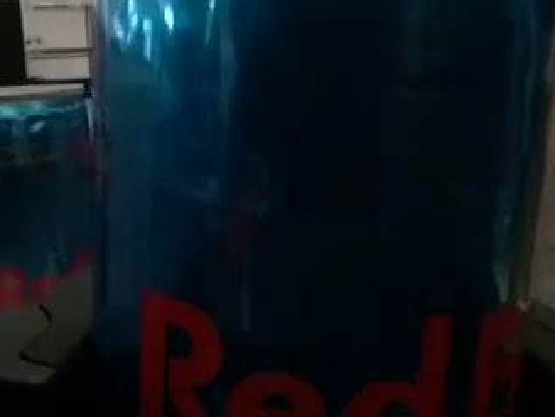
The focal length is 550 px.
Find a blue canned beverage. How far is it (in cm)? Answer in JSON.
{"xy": [328, 162], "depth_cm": 5.4}
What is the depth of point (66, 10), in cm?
437.2
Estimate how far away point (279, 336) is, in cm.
5.7
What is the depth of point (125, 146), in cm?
6.1
